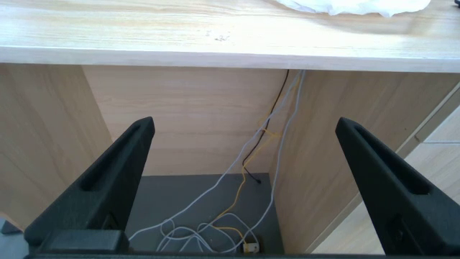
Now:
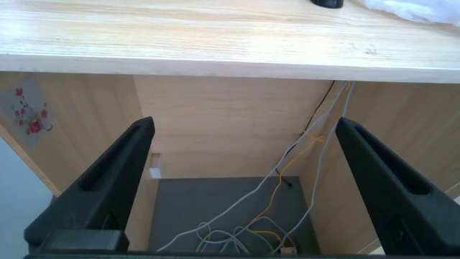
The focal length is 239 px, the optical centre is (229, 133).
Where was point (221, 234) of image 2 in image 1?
[184, 230]
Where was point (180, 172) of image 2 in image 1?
[148, 168]
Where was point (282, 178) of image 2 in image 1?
[249, 174]
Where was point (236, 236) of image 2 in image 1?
[200, 232]
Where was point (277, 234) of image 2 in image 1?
[239, 230]
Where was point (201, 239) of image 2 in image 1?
[164, 236]
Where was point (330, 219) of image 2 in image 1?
[289, 215]
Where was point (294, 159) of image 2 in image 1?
[260, 156]
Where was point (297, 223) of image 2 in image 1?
[262, 219]
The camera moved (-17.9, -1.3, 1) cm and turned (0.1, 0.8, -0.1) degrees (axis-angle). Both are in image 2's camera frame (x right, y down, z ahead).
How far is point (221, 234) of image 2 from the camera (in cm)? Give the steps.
In image 1: (184, 230)
Lens distortion: small
Without the rotation = (184, 230) rotated by (-0.1, -0.8, 0.1) degrees = (180, 231)
Disparity in x = 180 − 221 = -41 px
Pixels from centre = 180 − 229 = -49 px
Depth = (focal length × move right − pixels from centre × move ahead) ÷ disparity = (239 × (-17.9) − (-49) × 1) ÷ (-41) = (-4278.1 − (-49)) ÷ (-41) = -4229.1 ÷ (-41) = 103.1 cm
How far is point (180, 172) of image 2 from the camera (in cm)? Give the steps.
In image 1: (148, 168)
Lens distortion: small
Without the rotation = (148, 168) rotated by (-0.1, -0.8, 0.1) degrees = (144, 168)
Disparity in x = 144 − 180 = -36 px
Pixels from centre = 144 − 229 = -85 px
Depth = (focal length × move right − pixels from centre × move ahead) ÷ disparity = (239 × (-17.9) − (-85) × 1) ÷ (-36) = (-4278.1 − (-85)) ÷ (-36) = -4193.1 ÷ (-36) = 116.5 cm
